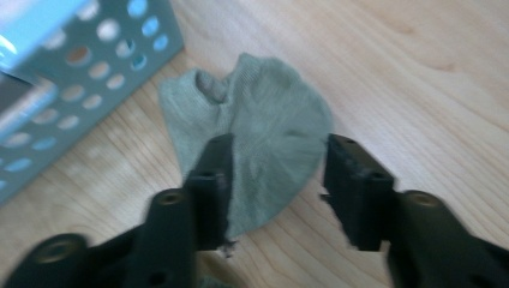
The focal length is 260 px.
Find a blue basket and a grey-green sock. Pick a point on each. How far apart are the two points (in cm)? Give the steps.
Blue basket: pixel (90, 66), depth ≈ 10.7 cm
Grey-green sock: pixel (258, 114), depth ≈ 14.4 cm
Offset in the image plane ≈ 7.2 cm
Depth offset = 14.4 - 10.7 = 3.7 cm
Distance = √(offset in the image plane² + depth offset²) = √(7.2² + 3.7²) = 8.1 cm
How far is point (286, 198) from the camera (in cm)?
13.7
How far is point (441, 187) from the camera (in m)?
0.152
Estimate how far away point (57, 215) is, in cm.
14.3
